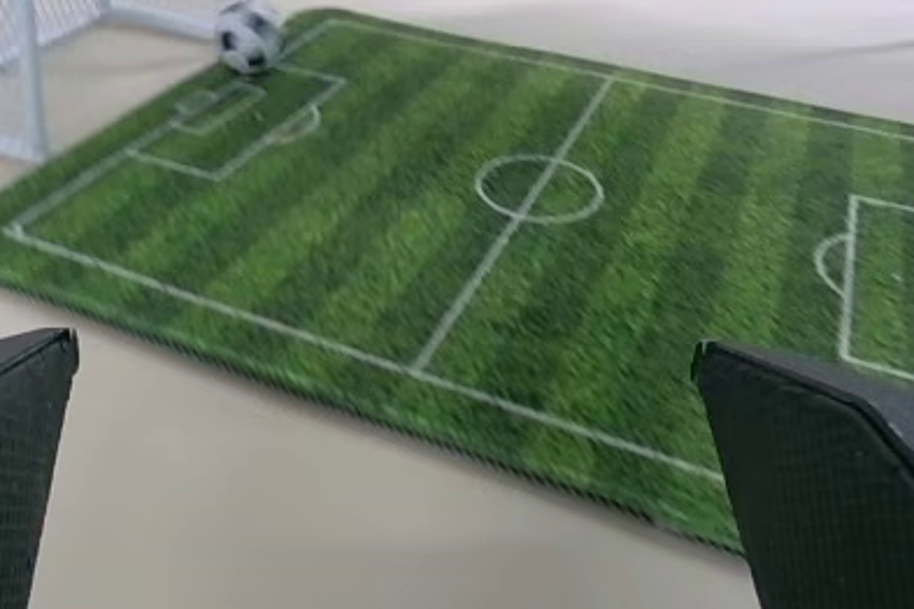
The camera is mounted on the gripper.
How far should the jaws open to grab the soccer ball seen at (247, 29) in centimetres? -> 2.3cm
